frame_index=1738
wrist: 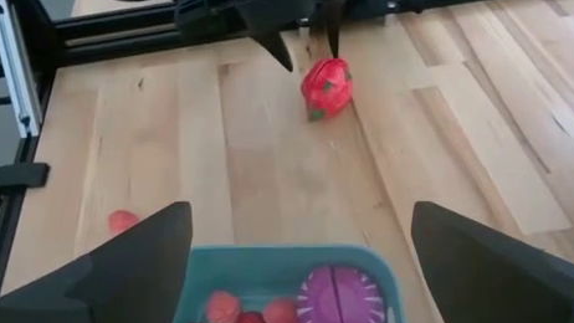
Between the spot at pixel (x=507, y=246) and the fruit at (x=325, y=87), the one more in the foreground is the spot at pixel (x=507, y=246).
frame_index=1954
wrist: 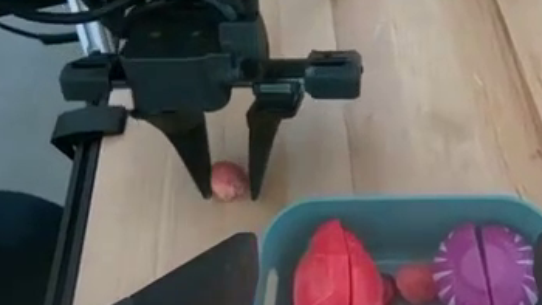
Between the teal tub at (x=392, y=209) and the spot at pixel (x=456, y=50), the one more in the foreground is the teal tub at (x=392, y=209).
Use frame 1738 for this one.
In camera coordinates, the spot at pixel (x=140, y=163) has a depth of 393 mm.
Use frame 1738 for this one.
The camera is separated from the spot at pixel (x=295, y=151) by 393 mm.
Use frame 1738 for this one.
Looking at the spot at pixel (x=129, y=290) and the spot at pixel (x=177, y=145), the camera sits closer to the spot at pixel (x=129, y=290).
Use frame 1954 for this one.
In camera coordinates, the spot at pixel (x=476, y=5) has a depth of 399 mm.
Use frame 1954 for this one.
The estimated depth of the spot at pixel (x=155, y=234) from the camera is 369 mm.
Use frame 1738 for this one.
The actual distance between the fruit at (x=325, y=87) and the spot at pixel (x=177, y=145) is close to 158 mm.
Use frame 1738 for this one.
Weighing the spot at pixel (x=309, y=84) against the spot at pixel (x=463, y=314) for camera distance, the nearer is the spot at pixel (x=463, y=314).
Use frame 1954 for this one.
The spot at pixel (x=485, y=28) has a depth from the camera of 384 mm.
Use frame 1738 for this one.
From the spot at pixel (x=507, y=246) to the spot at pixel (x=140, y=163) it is 365 mm.
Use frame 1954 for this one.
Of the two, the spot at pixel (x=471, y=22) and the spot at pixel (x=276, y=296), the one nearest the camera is the spot at pixel (x=276, y=296).
